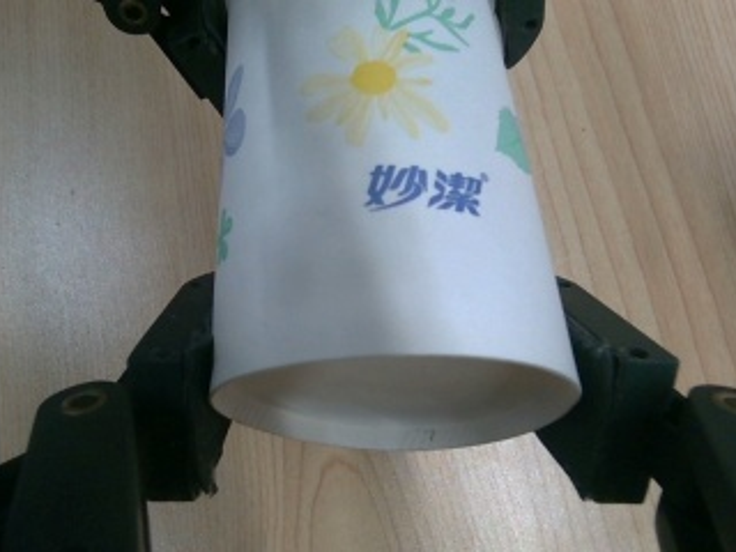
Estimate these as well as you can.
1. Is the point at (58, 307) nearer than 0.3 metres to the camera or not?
Yes
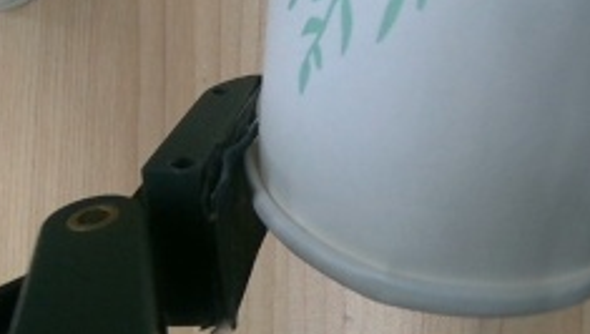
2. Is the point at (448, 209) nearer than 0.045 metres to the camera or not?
No
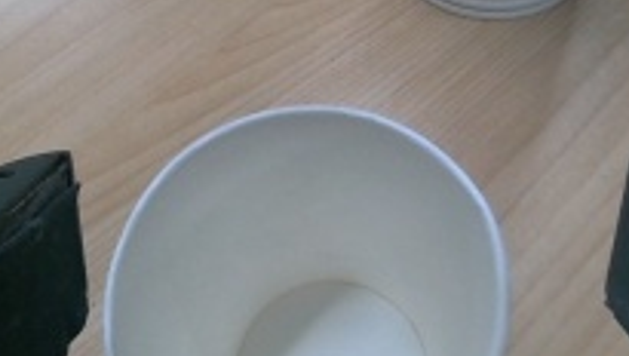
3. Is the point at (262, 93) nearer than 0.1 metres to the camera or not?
No
